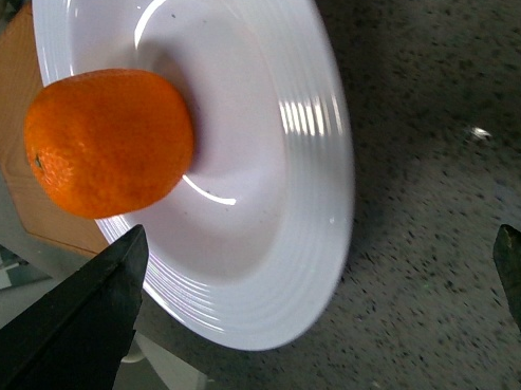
To grasp the orange, the jaws have to slide left.
Only counting the approach direction, the orange is forward of the fingertip plane by 2.9 inches.
In the pointing direction, the distance still to close between the jaws and the cutting board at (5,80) is 11.5 inches.
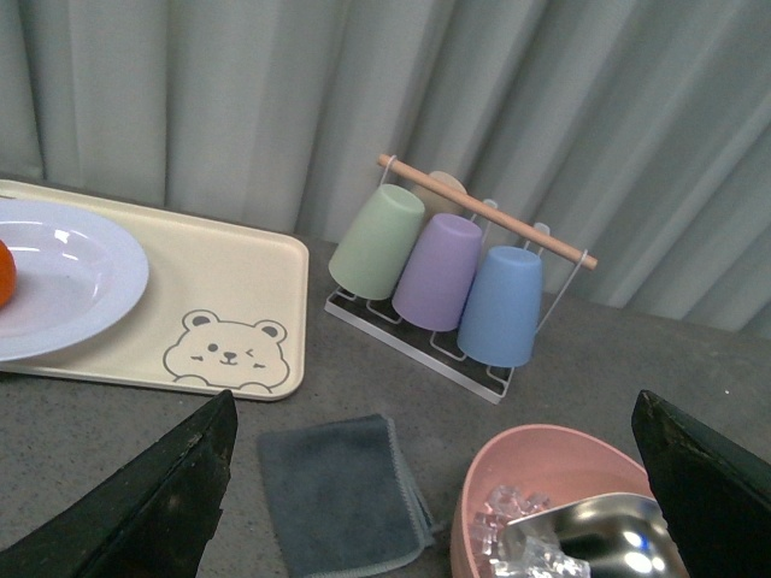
To grasp the pink bowl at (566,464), the jaws have to slide right.
Only counting the approach direction, the pink bowl is forward of the fingertip plane by 8.1 inches.
